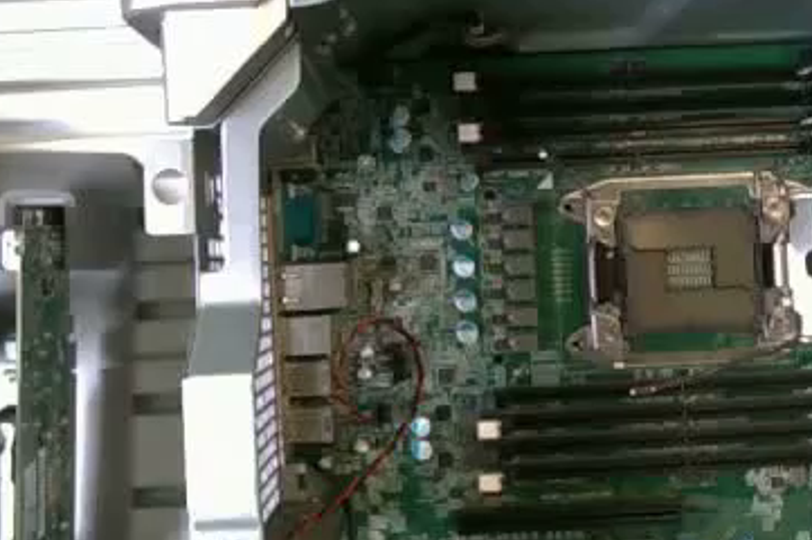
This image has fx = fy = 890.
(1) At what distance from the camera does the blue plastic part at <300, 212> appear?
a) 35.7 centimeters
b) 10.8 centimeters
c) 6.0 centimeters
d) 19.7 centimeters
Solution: a
